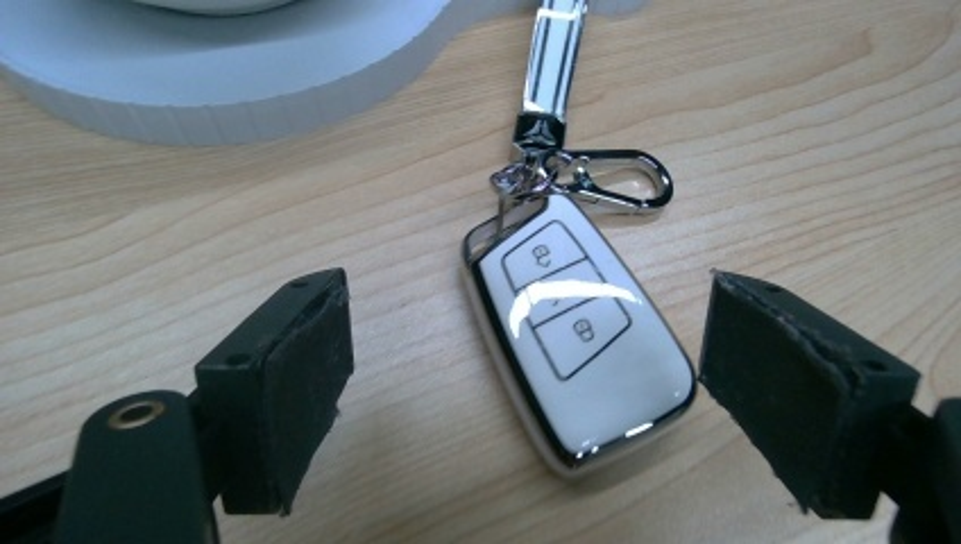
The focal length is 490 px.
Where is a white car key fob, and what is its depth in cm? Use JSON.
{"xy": [594, 370], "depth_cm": 11.0}
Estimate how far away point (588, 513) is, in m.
0.11
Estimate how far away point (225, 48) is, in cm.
15.5
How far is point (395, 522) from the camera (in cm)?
10.5
